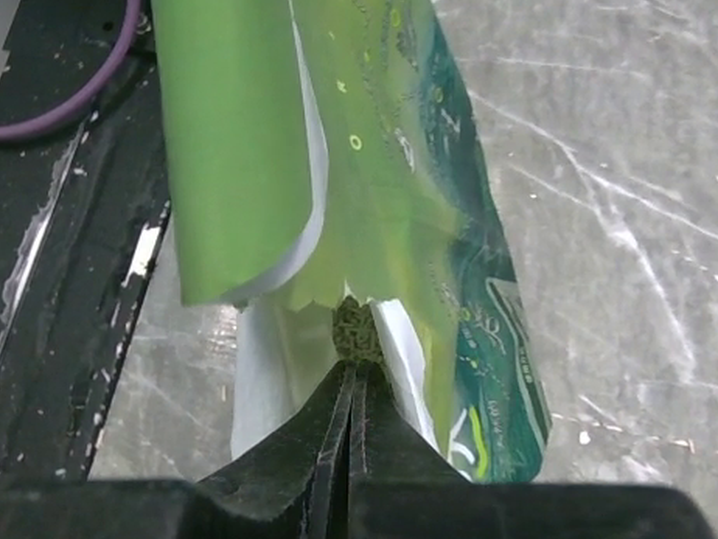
how far is pixel (215,457) from pixel (521,239) in real life
(in centimeters)
It's about 21.1 cm.
Is pixel (182,417) more than 20 cm from where the picture was taken?
Yep.
What's the distance to pixel (92,403) from the camera position, in centimeters?
Pixel (92,403) sits about 32.5 cm away.
From this vantage point, how far off is pixel (521,239), in centimeters?
I'd estimate 35.8 cm.
